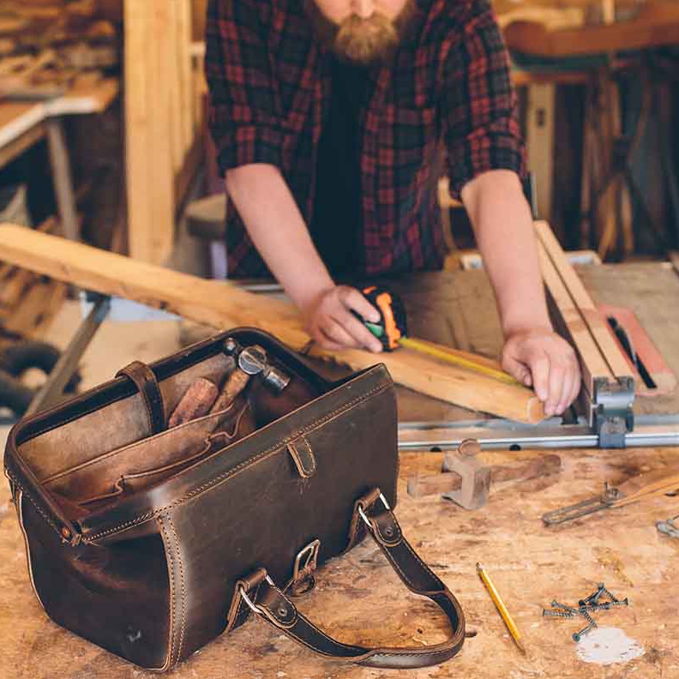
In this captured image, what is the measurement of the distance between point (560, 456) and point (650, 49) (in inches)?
134

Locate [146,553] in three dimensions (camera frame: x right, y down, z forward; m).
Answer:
(-0.20, 0.22, 0.98)

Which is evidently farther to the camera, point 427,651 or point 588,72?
point 588,72

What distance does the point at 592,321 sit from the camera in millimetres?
1682

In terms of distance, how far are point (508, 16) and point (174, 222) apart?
1978 millimetres

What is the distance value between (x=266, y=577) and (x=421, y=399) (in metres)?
0.64

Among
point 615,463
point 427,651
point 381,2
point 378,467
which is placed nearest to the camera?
point 427,651

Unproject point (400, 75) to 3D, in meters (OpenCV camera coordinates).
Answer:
(0.13, -0.55, 1.99)

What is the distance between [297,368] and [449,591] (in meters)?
0.36

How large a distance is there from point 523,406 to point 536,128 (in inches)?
144

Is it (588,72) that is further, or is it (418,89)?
(588,72)

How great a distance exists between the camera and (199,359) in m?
1.30

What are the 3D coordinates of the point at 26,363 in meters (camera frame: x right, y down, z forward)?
(-1.05, 0.08, 3.22)

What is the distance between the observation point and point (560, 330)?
1.73m

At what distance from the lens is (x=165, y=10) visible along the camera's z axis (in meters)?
4.00

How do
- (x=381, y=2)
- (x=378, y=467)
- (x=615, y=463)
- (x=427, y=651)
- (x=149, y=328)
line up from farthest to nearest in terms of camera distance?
1. (x=149, y=328)
2. (x=381, y=2)
3. (x=615, y=463)
4. (x=378, y=467)
5. (x=427, y=651)

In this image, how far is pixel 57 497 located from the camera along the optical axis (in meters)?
1.04

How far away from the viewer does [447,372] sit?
63.3 inches

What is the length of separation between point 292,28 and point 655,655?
1422 millimetres

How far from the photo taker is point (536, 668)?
104 cm

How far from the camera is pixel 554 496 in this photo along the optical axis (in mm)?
1355

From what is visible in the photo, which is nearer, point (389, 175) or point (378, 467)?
point (378, 467)

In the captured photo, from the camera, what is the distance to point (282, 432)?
108 cm
